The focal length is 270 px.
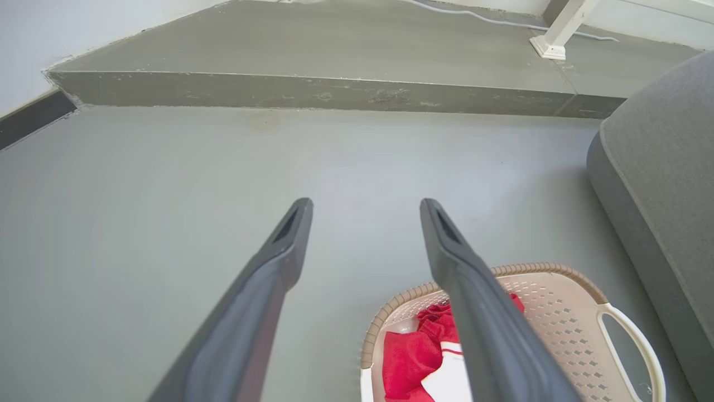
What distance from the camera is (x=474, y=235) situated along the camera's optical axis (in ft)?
1.545

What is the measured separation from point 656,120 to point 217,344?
23.78 inches

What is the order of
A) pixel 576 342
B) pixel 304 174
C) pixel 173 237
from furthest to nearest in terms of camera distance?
pixel 304 174 > pixel 173 237 > pixel 576 342

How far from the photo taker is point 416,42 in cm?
59.5

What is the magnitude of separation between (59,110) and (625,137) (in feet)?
3.215

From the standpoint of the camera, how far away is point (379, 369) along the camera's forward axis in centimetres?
32.1

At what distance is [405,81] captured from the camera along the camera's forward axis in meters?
0.524

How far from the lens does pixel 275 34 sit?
1.769 ft

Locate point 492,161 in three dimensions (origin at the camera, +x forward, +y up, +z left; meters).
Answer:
(0.558, 0.062, -0.283)

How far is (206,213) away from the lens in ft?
1.390

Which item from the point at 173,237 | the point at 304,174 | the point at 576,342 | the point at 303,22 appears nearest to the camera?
the point at 576,342

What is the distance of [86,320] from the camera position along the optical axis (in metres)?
0.334

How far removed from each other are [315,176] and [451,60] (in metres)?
0.391

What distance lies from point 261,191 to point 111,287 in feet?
0.786

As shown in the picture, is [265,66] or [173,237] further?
[265,66]

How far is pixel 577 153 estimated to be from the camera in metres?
0.607

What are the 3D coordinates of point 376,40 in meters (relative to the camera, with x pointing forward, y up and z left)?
(0.577, 0.323, -0.046)

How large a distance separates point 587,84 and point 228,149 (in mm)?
813

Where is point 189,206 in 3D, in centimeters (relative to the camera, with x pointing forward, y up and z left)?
(42.6, -2.3, 26.2)

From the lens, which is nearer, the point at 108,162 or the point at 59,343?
the point at 59,343

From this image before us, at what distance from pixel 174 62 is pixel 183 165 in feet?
0.598

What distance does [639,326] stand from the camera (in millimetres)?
421
